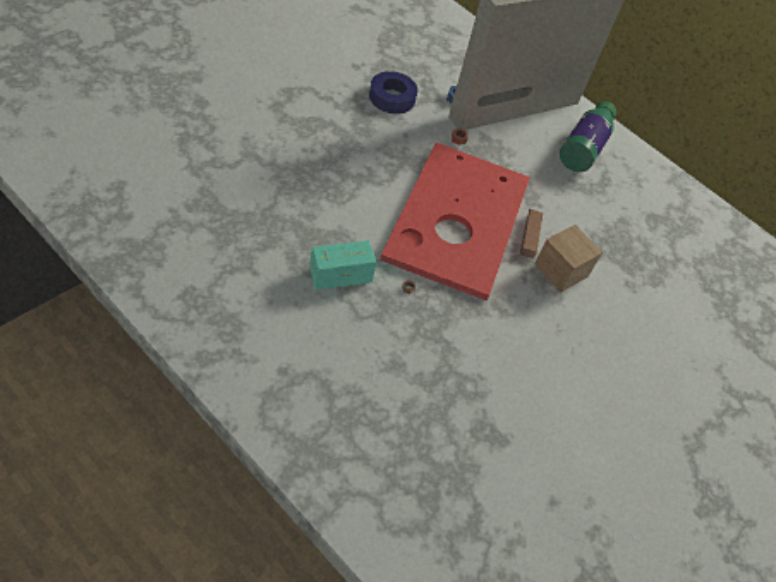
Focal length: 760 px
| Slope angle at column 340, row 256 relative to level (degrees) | 1 |
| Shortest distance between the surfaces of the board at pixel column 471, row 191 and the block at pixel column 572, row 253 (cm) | 4 |
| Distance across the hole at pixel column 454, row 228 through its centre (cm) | 4 |
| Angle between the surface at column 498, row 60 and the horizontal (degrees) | 90 |
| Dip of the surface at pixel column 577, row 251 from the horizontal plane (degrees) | 0 |
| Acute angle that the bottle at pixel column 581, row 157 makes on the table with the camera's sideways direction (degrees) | 59 |
